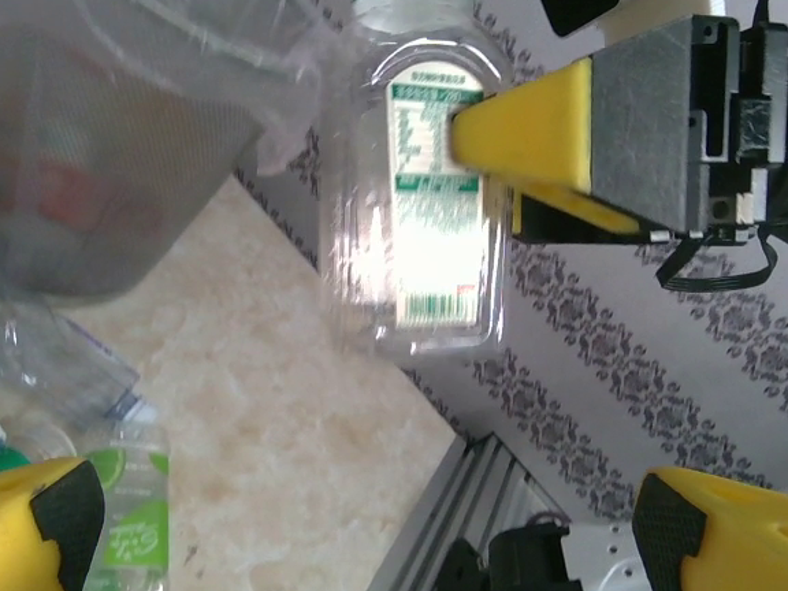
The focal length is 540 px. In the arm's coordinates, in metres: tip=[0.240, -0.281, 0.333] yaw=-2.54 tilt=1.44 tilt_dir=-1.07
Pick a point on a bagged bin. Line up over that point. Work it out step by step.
Bagged bin: at (99, 138)
Where the gripper would land: below the image
Error right in the image: about -0.111 m
Error up in the image: about 0.269 m
Image right, in the arm's axes = (cos(yaw), sin(yaw)) = (cos(-2.54), sin(-2.54)) = (-0.824, -0.566)
Image up, in the arm's axes = (-sin(yaw), cos(yaw)) = (0.566, -0.824)
Move = error right * image right + error up * image up = -0.111 * (-0.824, -0.566) + 0.269 * (0.566, -0.824) = (0.244, -0.159) m
Target = tip + move = (0.240, -0.281) + (0.244, -0.159) = (0.484, -0.440) m
Length of the move = sqrt(0.244^2 + (-0.159)^2) = 0.291 m
Already lined up (within 0.02 m)? 0.291 >= 0.02, so no
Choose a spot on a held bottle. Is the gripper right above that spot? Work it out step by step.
Held bottle: at (413, 193)
Where the gripper would land: below the image
Error right in the image: about 0.001 m
Error up in the image: about 0.089 m
Image right, in the arm's axes = (cos(yaw), sin(yaw)) = (cos(-2.54), sin(-2.54)) = (-0.824, -0.566)
Image up, in the arm's axes = (-sin(yaw), cos(yaw)) = (0.566, -0.824)
Move = error right * image right + error up * image up = 0.001 * (-0.824, -0.566) + 0.089 * (0.566, -0.824) = (0.050, -0.074) m
Target = tip + move = (0.240, -0.281) + (0.050, -0.074) = (0.290, -0.355) m
Length of the move = sqrt(0.050^2 + (-0.074)^2) = 0.089 m
Lined up (within 0.02 m)? 0.089 >= 0.02, so no
